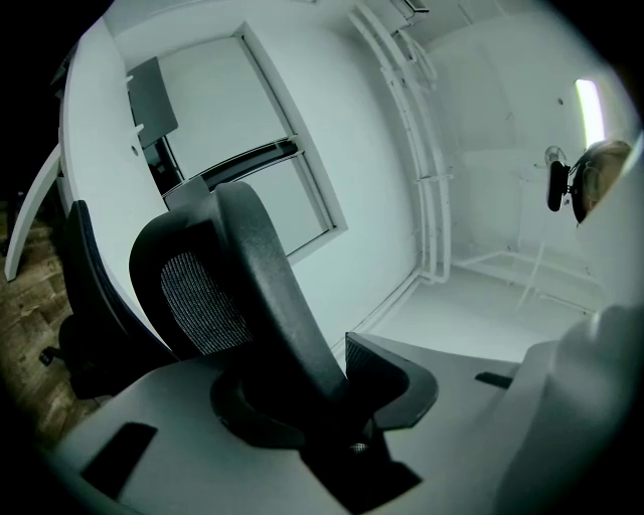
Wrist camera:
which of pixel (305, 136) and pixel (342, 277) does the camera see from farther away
pixel (342, 277)
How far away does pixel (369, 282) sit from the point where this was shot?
1.51 meters
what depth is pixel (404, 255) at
1.74 meters
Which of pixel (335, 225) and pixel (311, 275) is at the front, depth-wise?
pixel (311, 275)
